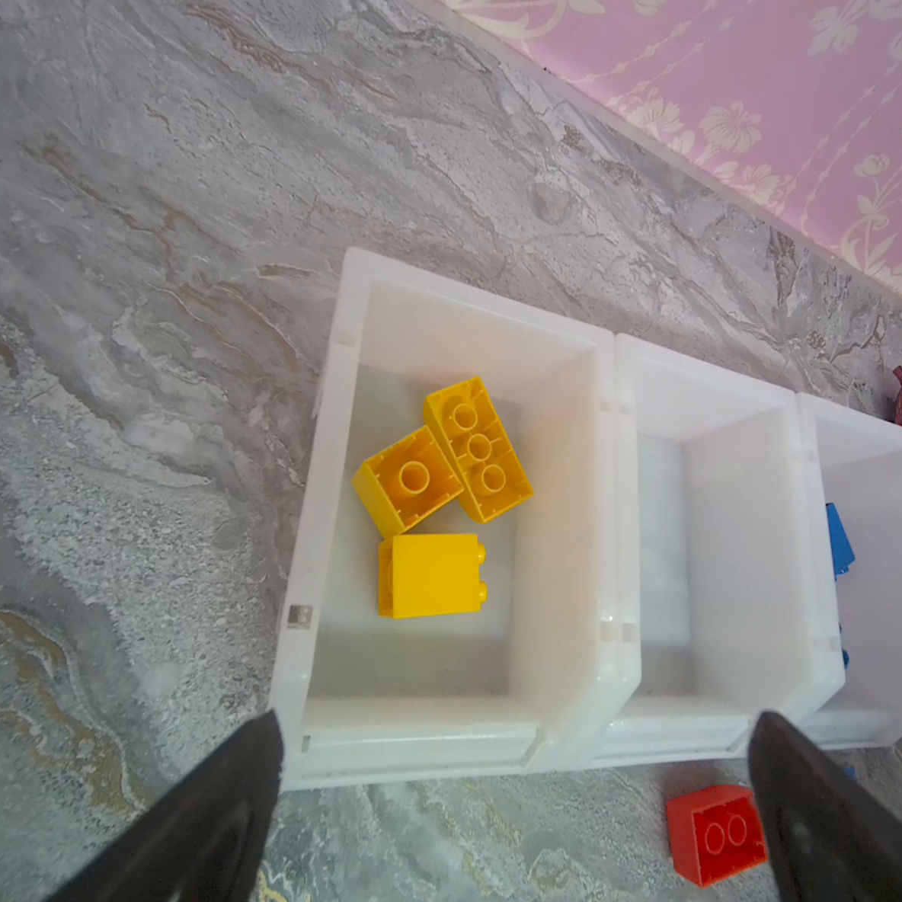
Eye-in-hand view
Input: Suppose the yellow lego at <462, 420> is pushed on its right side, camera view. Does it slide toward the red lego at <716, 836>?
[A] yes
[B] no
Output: B
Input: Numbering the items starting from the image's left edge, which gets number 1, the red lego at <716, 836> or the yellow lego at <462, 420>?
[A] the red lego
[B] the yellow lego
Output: B
